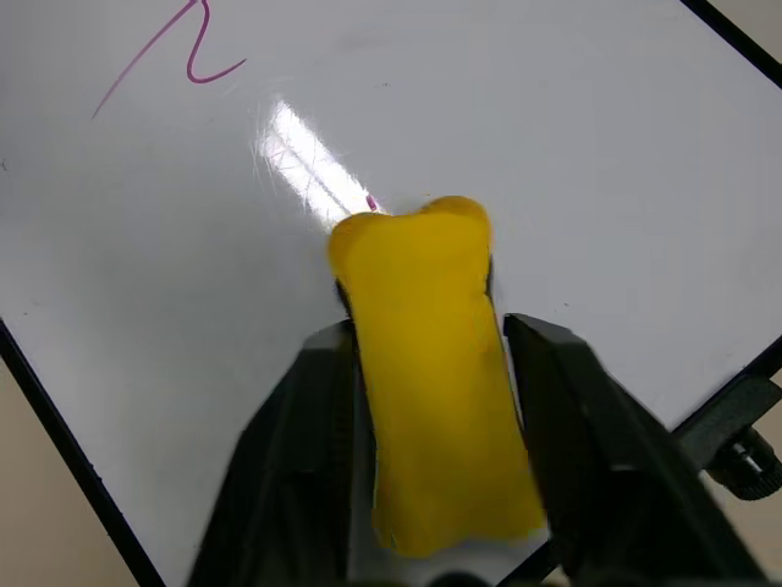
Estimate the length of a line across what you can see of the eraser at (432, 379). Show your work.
Physical span ≈ 6.8 cm
Edges: (402, 216), (462, 540)
Span in pixels = √((462 − 402)² + (540 − 216)²) = 330 px
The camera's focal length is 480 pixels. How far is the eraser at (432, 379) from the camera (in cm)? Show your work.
Depth = focal length × physical span / span in pixels = 480 × 6.8 / 330 = 9.9 cm
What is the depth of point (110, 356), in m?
0.13
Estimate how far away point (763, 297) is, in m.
0.12
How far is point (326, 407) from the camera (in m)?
0.07
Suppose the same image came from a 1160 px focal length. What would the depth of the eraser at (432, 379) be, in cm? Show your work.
Depth = focal length × physical span / span in pixels = 1160 × 6.8 / 330 = 23.9 cm
